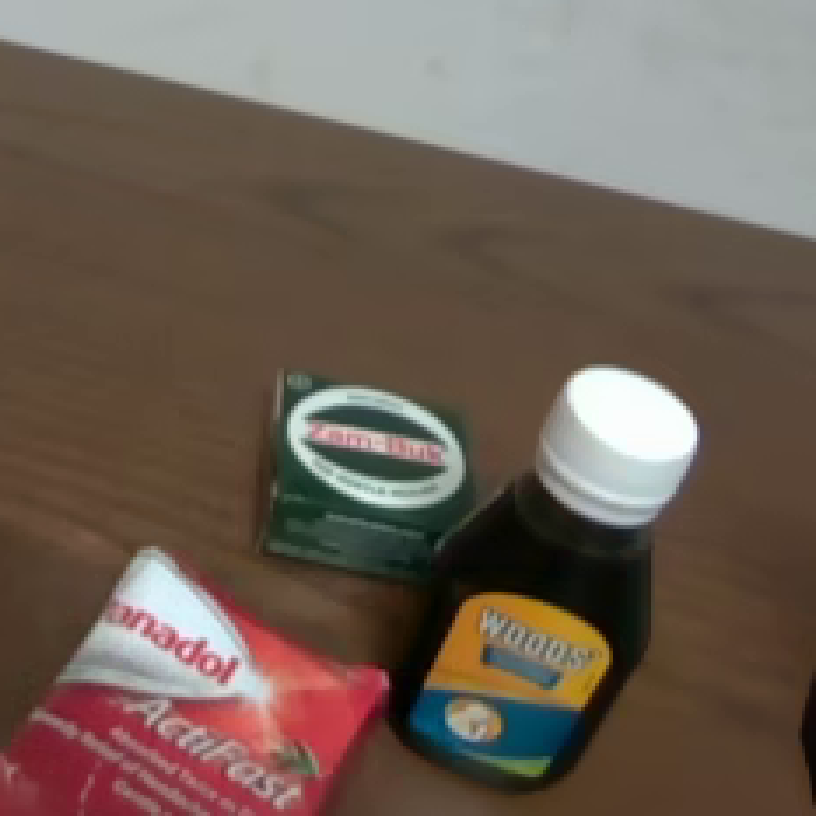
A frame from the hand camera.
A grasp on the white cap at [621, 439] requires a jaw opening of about 2.9 cm.
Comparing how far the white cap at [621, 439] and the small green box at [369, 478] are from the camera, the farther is the small green box.
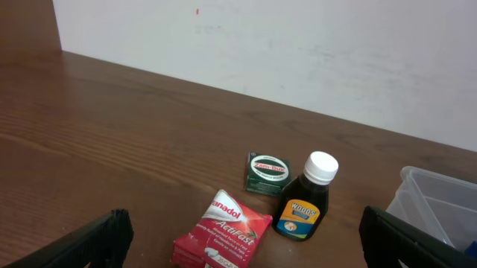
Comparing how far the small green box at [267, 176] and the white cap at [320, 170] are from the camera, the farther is the small green box.
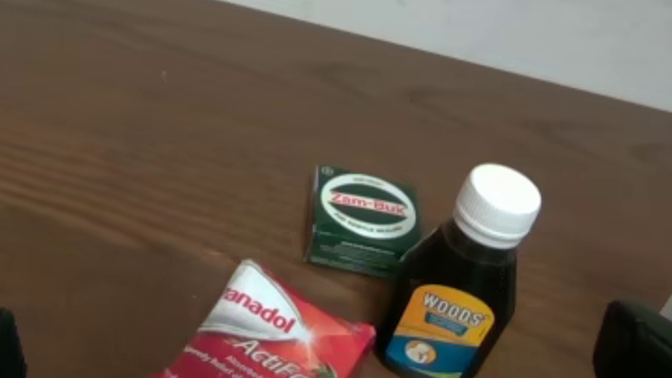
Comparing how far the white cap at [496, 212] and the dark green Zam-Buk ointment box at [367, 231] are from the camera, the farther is the dark green Zam-Buk ointment box.
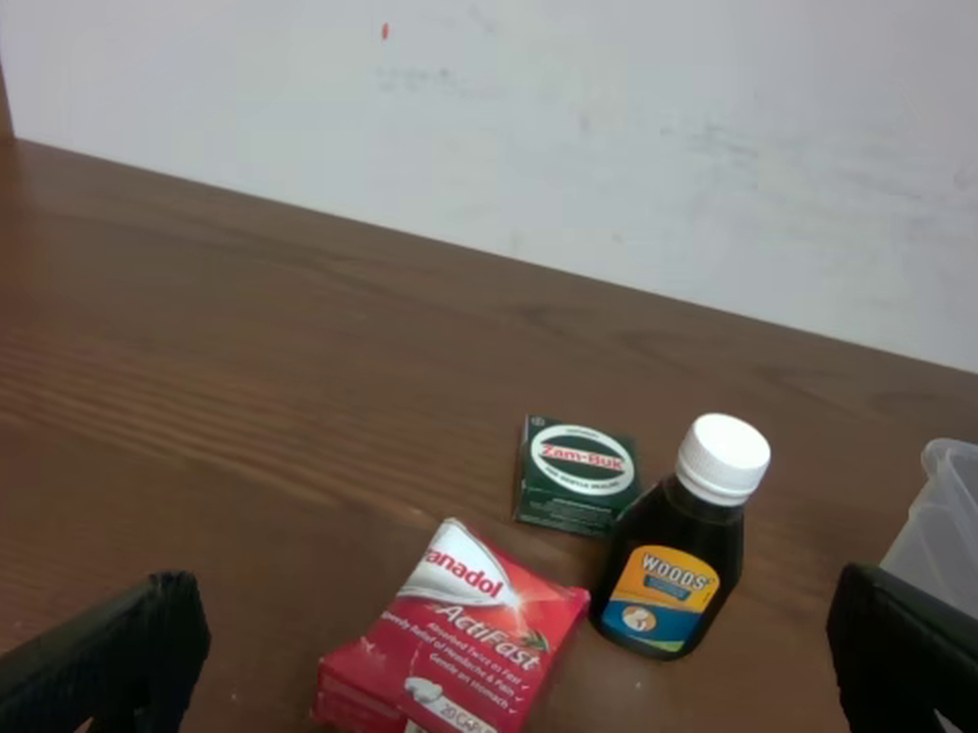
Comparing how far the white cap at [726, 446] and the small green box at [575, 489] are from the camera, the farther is the small green box.
